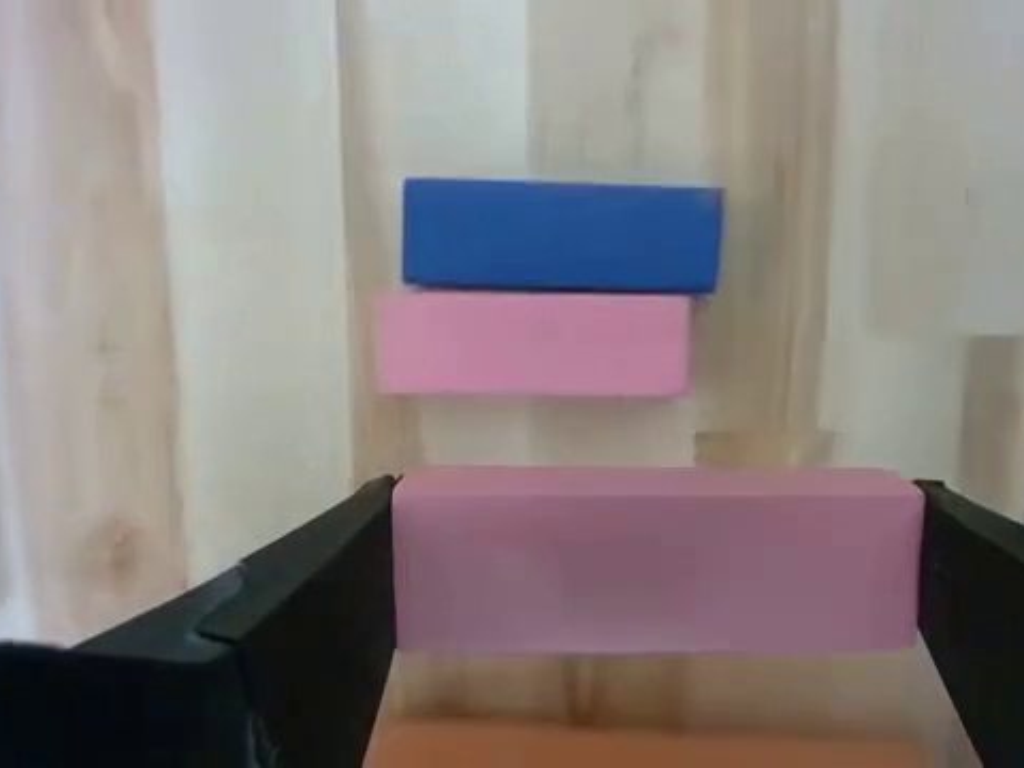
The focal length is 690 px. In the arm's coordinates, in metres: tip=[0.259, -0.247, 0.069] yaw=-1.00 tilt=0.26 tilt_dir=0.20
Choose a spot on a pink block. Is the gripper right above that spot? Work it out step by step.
Pink block: pixel (656, 560)
Spot straight below the gripper: (663, 511)
Offset right in the picture ≈ -0.004 m
Offset up in the picture ≈ -0.002 m
Picture right, in the arm's axes = (cos(yaw), sin(yaw)) = (cos(-1.00), sin(-1.00)) = (0.540, -0.841)
Picture up, in the arm's axes = (-sin(yaw), cos(yaw)) = (0.841, 0.540)
Move = offset right · picture right + offset up · picture up = -0.004 · (0.540, -0.841) + (-0.002) · (0.841, 0.540) = (-0.004, 0.002) m
Goal = tip + move = (0.259, -0.247) + (-0.004, 0.002) = (0.255, -0.245) m
Length of the move = √((-0.004)² + 0.002²) = 0.004 m
Lined up (within 0.02 m)? 0.004 < 0.02, so yes
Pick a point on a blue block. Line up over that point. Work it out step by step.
Blue block: pixel (560, 235)
Spot straight below the gripper: (663, 511)
Offset right in the picture ≈ -0.014 m
Offset up in the picture ≈ 0.048 m
Picture right, in the arm's axes = (cos(yaw), sin(yaw)) = (cos(-1.00), sin(-1.00)) = (0.540, -0.841)
Picture up, in the arm's axes = (-sin(yaw), cos(yaw)) = (0.841, 0.540)
Move = offset right · picture right + offset up · picture up = -0.014 · (0.540, -0.841) + 0.048 · (0.841, 0.540) = (0.033, 0.038) m
Goal = tip + move = (0.259, -0.247) + (0.033, 0.038) = (0.292, -0.209) m
Length of the move = √(0.033² + 0.038²) = 0.050 m
Lined up to begin with (within 0.02 m)? 0.050 ≥ 0.02, so no
